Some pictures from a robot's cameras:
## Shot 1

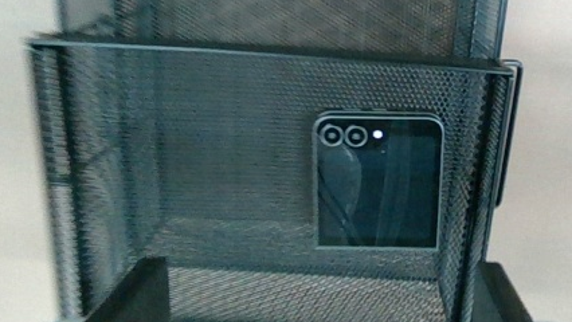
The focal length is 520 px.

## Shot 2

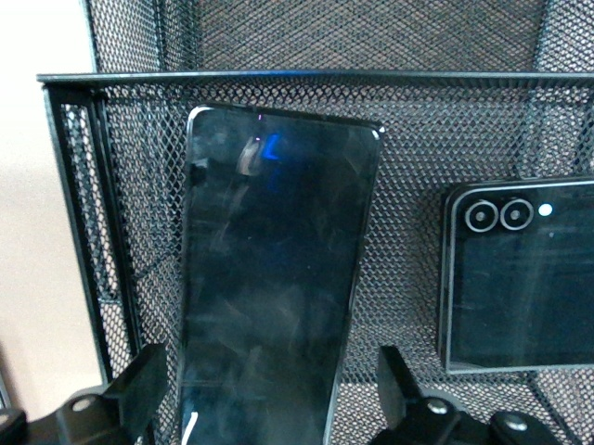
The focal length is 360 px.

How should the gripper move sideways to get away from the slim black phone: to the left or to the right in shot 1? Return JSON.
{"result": "left"}
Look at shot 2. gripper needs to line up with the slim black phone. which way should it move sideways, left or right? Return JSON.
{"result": "right"}
